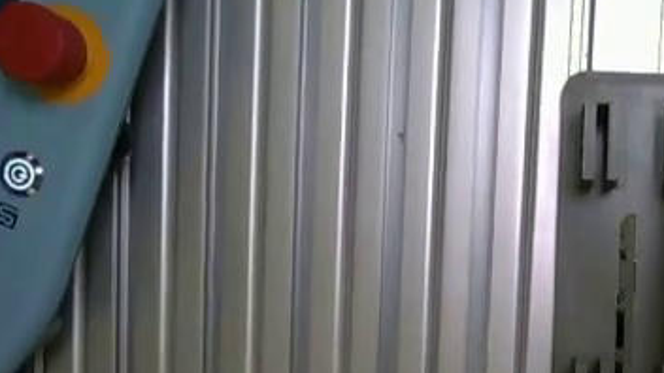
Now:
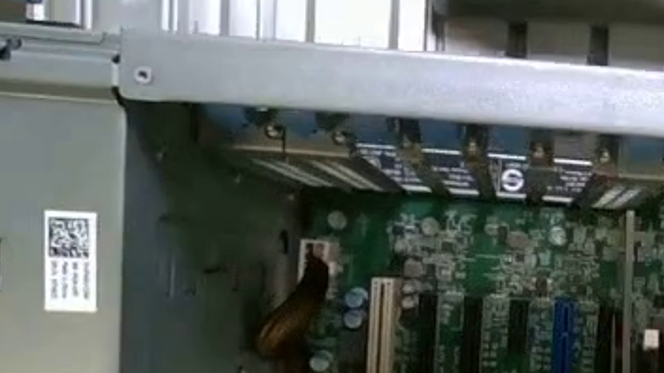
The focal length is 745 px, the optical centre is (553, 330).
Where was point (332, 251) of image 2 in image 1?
out of view
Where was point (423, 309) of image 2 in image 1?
out of view
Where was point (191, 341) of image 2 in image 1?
out of view
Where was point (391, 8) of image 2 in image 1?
out of view
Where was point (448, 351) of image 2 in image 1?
out of view
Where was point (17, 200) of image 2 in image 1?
out of view
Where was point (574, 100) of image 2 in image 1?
out of view
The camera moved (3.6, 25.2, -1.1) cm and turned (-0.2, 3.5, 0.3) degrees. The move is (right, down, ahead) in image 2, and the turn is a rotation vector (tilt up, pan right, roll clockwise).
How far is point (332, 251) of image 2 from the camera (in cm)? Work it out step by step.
Same point in image 1: out of view, so can't triangulate
Depth ≈ 33.5 cm
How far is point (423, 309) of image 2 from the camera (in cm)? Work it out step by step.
Same point in image 1: out of view, so can't triangulate
Depth ≈ 33.6 cm
